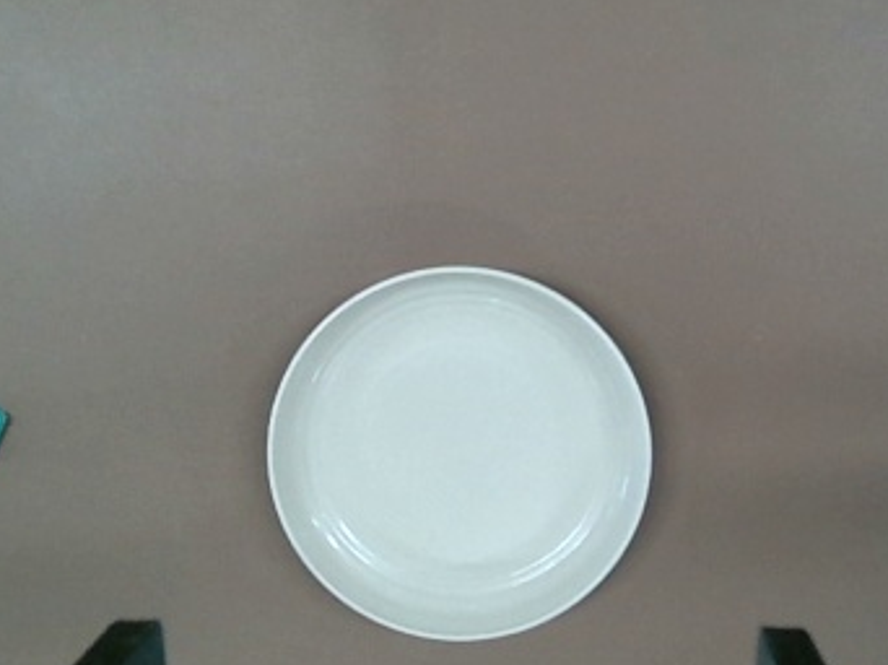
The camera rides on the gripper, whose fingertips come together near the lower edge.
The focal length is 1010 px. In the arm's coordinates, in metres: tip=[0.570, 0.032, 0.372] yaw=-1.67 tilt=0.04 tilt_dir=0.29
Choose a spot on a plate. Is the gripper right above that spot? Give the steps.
Plate: at (458, 422)
Spot straight below the gripper: (520, 344)
Offset right in the image ≈ -0.034 m
Offset up in the image ≈ -0.042 m
Image right, in the arm's axes = (cos(yaw), sin(yaw)) = (cos(-1.67), sin(-1.67)) = (-0.099, -0.995)
Image up, in the arm's axes = (-sin(yaw), cos(yaw)) = (0.995, -0.099)
Move = offset right × image right + offset up × image up = -0.034 × (-0.099, -0.995) + (-0.042) × (0.995, -0.099) = (-0.038, 0.038) m
New position = tip + move = (0.570, 0.032) + (-0.038, 0.038) = (0.532, 0.070) m
Distance to move = √((-0.038)² + 0.038²) = 0.054 m
Lined up (within 0.02 m)? 0.054 ≥ 0.02, so no
